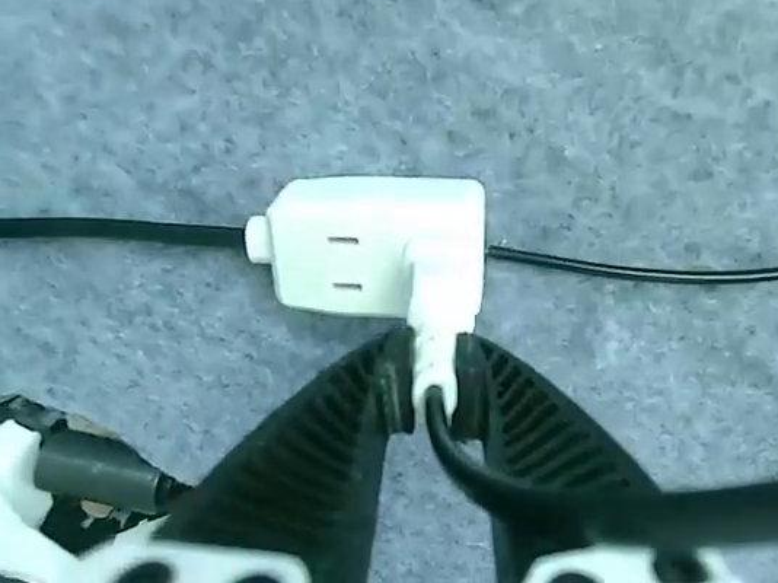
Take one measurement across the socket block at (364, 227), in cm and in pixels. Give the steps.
True size ≈ 3.2 cm
Edge pixels: (364, 177), (364, 315)
Size in pixels = 315 - 177 = 138 px
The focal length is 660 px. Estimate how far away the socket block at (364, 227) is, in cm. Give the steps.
Depth = focal length · true size / size in pixels = 660 · 3.2 / 138 = 15.3 cm
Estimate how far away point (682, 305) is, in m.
0.17
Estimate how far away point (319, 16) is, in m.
0.15
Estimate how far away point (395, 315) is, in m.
0.15
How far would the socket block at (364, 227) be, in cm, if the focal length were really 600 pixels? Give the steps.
Depth = focal length · true size / size in pixels = 600 · 3.2 / 138 = 13.9 cm
